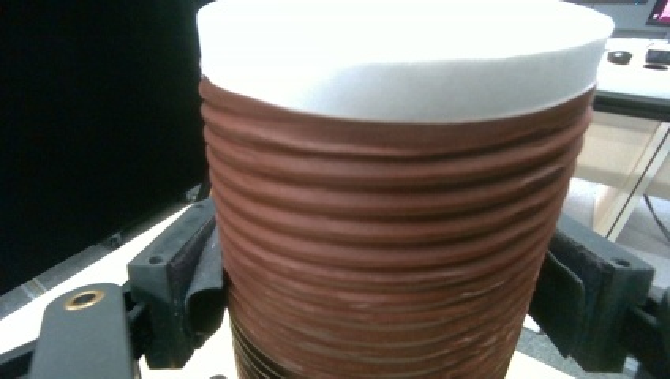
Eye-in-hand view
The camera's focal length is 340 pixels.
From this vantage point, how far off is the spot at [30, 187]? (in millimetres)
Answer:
about 701 millimetres
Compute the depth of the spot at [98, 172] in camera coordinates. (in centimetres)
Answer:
about 80.8 centimetres
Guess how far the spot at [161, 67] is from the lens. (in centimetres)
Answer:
about 86.8 centimetres
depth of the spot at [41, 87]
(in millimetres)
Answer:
about 669 millimetres
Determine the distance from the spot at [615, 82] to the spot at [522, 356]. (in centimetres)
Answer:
about 103.3 centimetres
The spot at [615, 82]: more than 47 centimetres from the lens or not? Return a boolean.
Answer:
true
